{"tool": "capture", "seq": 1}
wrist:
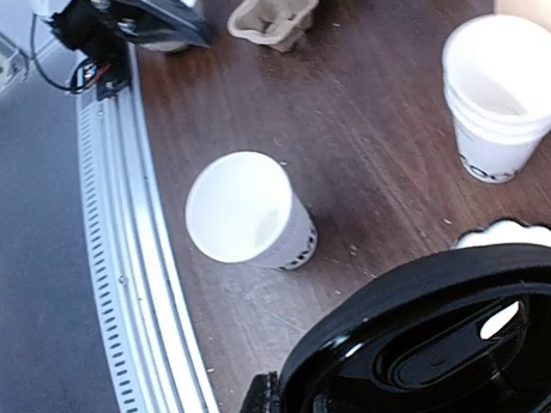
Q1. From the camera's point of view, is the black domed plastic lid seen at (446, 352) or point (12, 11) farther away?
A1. point (12, 11)

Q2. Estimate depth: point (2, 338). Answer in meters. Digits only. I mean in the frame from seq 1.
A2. 0.523

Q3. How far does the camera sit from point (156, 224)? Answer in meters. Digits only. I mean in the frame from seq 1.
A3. 0.472

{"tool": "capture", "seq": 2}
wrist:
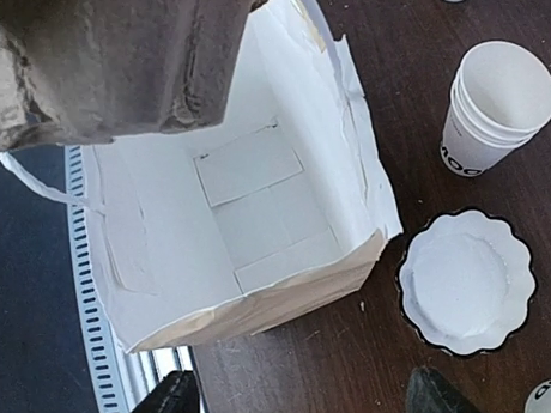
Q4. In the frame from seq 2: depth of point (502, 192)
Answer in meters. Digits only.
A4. 0.397

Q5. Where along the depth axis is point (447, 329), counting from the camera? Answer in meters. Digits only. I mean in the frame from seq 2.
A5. 0.363

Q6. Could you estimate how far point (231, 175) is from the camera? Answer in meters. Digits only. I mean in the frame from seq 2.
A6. 0.449

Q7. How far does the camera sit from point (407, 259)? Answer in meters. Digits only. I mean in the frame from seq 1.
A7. 0.352

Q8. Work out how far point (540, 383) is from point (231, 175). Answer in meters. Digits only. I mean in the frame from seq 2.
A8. 0.409

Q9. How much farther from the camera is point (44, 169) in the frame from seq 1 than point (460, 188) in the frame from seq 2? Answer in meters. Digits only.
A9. 0.192

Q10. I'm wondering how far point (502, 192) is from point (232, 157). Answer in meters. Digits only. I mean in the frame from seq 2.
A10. 0.304

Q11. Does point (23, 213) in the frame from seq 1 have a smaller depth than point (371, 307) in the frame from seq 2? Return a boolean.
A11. False

